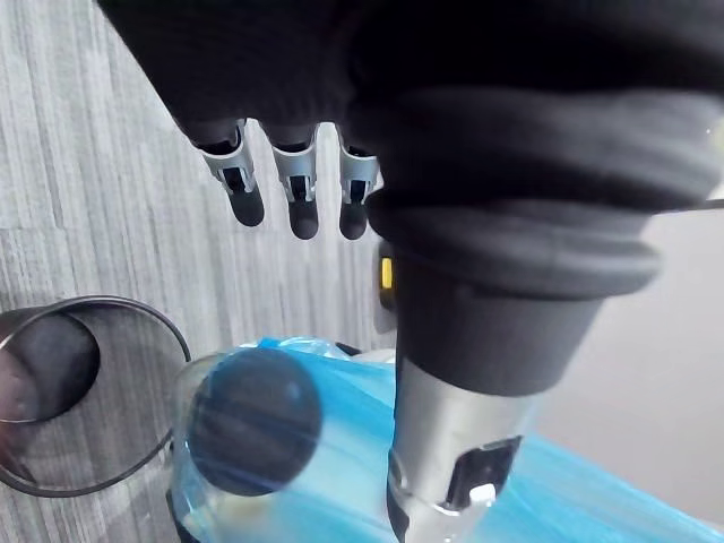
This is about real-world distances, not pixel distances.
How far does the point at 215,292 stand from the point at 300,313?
24.9 centimetres

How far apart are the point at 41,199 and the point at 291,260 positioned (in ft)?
1.558

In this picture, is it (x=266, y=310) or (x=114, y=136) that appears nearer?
(x=114, y=136)

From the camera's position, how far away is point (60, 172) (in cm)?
49.2

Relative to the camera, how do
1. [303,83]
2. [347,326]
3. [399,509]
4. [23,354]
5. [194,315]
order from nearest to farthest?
[303,83], [399,509], [23,354], [194,315], [347,326]

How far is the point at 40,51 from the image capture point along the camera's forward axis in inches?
18.24

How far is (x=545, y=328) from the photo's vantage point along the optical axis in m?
0.063

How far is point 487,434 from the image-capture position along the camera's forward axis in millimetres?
73

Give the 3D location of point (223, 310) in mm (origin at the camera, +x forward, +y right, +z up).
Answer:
(720, -307, -56)

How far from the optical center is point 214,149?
0.128 meters

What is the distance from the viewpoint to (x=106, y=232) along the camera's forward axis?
0.543 meters

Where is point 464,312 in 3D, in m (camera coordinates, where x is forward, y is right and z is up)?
(0.063, 0.017, -0.005)

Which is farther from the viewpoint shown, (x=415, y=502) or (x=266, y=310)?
(x=266, y=310)

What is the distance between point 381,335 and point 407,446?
1199mm

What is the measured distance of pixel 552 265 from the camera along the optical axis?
0.056m

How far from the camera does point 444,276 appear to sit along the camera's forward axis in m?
0.062

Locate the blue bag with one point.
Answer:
(341,454)

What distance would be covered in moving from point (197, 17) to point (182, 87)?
24mm
